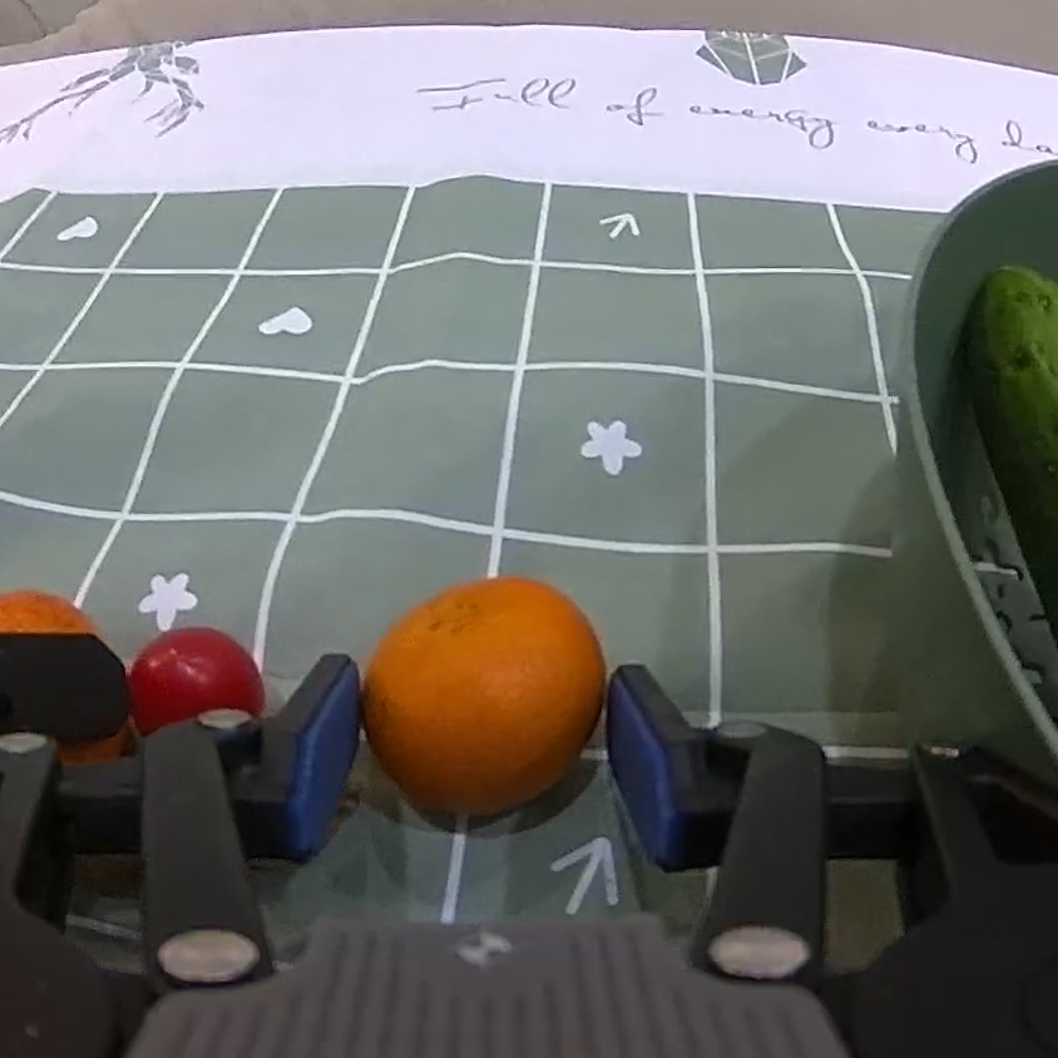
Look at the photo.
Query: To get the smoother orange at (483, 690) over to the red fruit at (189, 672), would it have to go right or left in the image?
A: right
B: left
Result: B
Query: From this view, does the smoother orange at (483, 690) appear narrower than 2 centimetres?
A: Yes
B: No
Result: B
